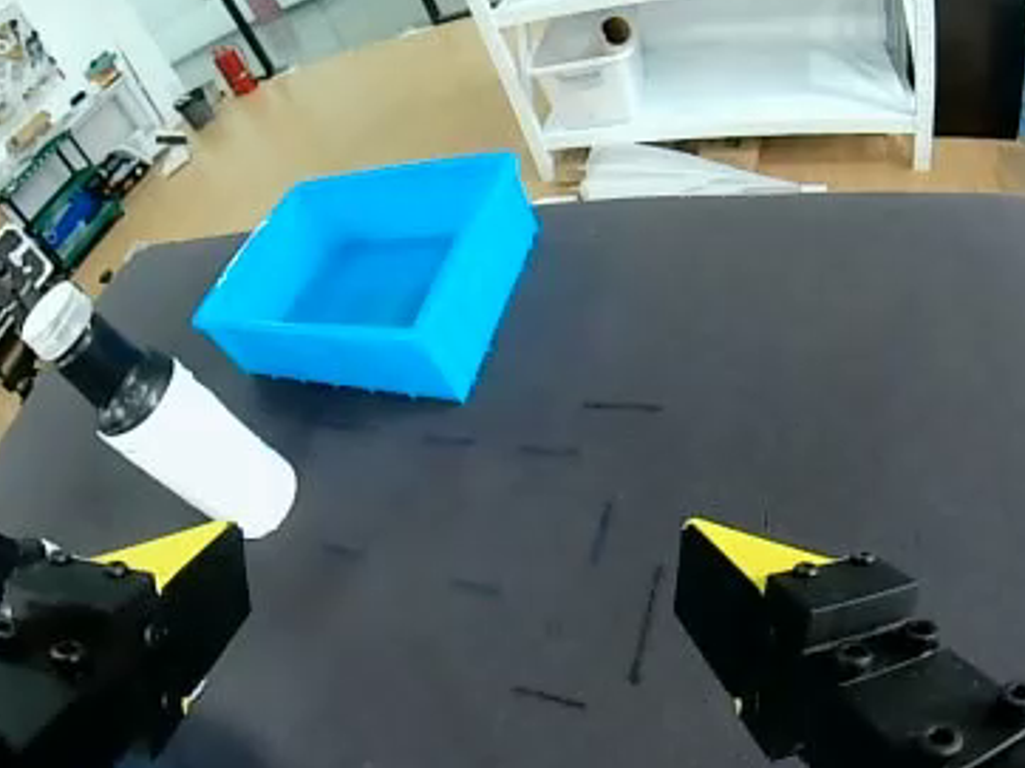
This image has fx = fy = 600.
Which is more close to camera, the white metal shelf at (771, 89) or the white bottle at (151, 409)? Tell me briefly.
The white bottle is closer to the camera.
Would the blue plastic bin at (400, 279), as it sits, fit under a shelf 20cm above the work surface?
Yep
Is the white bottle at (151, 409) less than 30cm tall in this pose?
Yep
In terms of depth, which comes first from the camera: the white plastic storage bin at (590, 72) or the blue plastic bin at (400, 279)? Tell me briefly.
The blue plastic bin is the nearer one.
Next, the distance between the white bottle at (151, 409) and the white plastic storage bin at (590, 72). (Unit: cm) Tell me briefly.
Somewhere around 144.5cm.
